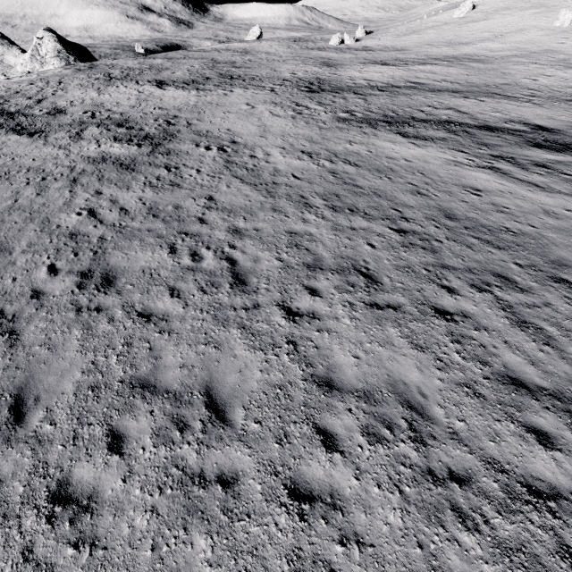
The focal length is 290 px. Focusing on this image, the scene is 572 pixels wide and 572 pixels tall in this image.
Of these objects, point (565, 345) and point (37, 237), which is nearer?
point (565, 345)

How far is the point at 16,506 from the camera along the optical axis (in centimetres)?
479

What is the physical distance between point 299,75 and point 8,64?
2111 inches

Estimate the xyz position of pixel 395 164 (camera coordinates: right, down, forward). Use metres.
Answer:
(6.09, -6.74, 15.91)

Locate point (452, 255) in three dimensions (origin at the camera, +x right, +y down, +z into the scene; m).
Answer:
(5.73, -1.06, 9.83)

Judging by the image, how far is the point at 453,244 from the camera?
33.8 ft

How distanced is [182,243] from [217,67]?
52434 millimetres

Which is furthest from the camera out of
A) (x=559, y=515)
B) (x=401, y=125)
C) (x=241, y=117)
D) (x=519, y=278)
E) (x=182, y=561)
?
(x=241, y=117)

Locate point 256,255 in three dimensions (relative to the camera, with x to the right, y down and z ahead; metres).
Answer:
(-1.00, -1.06, 9.87)

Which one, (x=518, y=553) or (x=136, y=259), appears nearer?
(x=518, y=553)

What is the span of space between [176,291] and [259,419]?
15.2 feet

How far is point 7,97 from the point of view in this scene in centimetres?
2966

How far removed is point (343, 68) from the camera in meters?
44.9

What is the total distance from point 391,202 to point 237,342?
9.55m

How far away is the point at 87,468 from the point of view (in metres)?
5.19

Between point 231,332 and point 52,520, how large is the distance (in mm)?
4506

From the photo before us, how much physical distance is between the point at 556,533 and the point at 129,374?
328 inches

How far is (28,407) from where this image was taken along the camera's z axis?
601 cm

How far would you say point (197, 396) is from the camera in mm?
6180

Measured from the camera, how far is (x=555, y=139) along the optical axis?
62.5 feet

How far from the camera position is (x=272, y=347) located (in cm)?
710

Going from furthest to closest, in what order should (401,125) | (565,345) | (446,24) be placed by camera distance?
(446,24)
(401,125)
(565,345)

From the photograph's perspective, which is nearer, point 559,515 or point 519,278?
point 559,515
